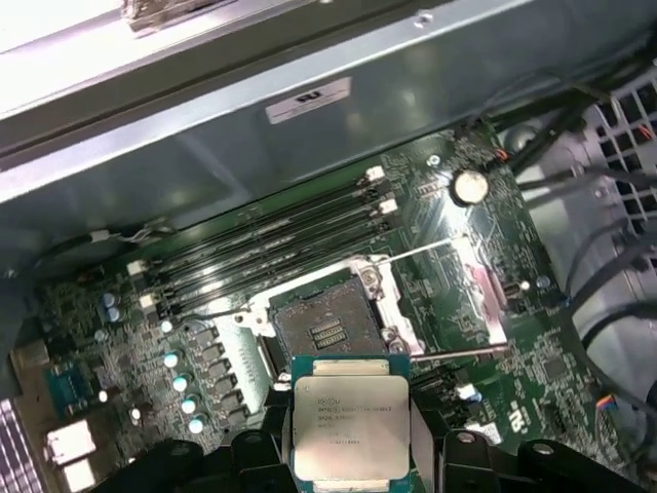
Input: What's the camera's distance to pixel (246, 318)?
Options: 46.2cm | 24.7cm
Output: 24.7cm
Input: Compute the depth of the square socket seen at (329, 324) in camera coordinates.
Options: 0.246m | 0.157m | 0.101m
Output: 0.246m
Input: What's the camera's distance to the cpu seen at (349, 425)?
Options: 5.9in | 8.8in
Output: 5.9in
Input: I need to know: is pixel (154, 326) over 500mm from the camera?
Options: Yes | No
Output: No
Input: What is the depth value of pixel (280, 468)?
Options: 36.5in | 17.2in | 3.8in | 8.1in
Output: 3.8in
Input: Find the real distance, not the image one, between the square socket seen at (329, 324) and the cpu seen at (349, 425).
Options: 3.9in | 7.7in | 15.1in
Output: 3.9in
